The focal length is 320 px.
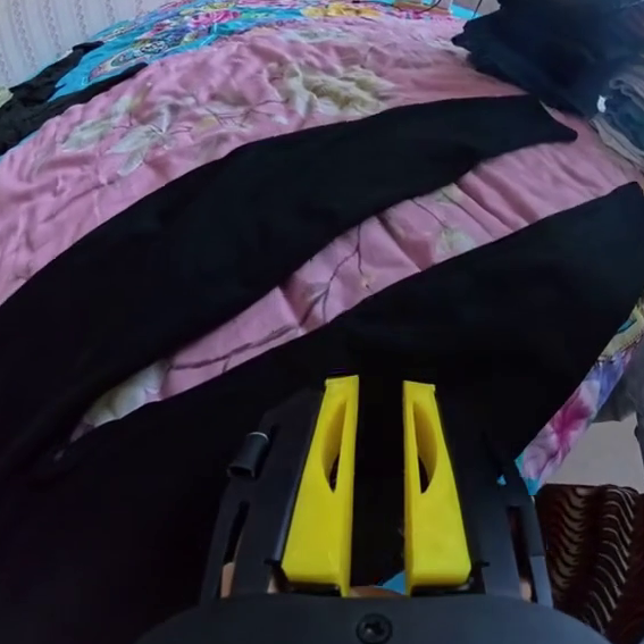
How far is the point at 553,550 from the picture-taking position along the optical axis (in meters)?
0.26

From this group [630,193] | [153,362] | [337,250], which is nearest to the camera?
[153,362]

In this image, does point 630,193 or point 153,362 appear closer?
point 153,362

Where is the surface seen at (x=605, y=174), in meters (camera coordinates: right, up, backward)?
(0.452, 0.280, -0.371)

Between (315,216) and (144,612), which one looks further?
(315,216)

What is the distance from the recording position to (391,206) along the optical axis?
30.7cm

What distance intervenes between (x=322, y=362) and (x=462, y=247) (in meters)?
0.18

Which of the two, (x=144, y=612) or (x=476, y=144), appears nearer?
(x=144, y=612)

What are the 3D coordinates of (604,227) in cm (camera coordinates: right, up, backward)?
(33.9, 13.8, -28.9)

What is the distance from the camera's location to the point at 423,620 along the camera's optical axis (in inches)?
1.44

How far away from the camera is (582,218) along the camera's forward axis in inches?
11.58

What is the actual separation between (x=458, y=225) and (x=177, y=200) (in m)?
0.28

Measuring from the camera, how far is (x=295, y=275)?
0.879 ft

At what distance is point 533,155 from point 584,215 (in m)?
0.13

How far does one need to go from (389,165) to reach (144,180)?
11.27 inches

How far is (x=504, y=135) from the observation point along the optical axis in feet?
1.23

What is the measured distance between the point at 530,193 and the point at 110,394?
480mm

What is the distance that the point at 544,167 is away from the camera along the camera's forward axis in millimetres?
355

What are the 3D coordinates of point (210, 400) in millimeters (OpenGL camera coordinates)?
(-73, -48, -199)

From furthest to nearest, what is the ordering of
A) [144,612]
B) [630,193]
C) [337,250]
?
[630,193], [337,250], [144,612]

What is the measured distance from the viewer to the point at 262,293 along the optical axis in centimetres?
25.6

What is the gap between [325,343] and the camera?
0.724 ft

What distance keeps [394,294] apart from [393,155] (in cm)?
20.0
